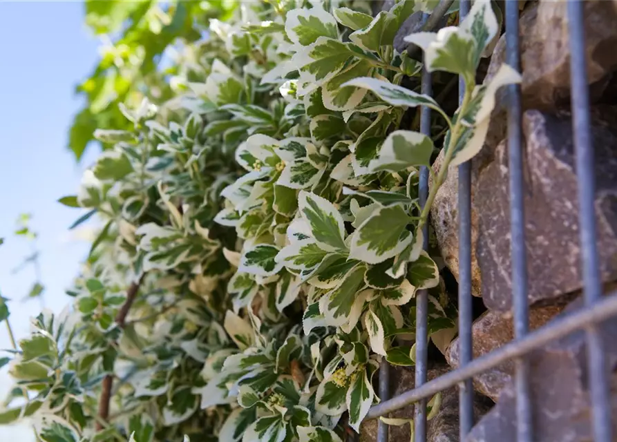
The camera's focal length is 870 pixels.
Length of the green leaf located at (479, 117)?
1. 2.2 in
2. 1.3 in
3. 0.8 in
1
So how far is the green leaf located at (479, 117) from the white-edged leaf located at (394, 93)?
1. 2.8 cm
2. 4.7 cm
2
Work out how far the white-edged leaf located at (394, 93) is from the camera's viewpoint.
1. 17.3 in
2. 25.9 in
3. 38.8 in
1
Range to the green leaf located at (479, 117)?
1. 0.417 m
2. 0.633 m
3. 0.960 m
1
